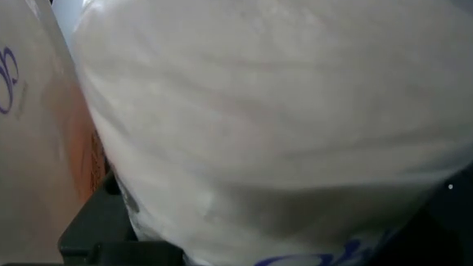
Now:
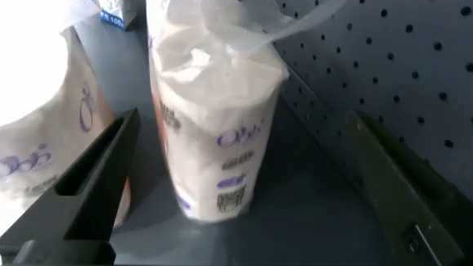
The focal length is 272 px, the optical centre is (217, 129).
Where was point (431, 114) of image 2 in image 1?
out of view
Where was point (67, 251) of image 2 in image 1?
on the gripper
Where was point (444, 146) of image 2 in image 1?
out of view
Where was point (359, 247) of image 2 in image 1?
out of view
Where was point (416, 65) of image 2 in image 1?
out of view
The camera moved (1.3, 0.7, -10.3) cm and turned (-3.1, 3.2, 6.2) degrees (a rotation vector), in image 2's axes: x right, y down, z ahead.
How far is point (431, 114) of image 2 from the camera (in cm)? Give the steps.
Match in image 1: out of view, so can't triangulate
Depth by eye ≈ 20.8 cm
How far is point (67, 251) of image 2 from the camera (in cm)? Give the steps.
Match in image 1: it moves with the camera, so can't triangulate
Depth by eye ≈ 6.4 cm
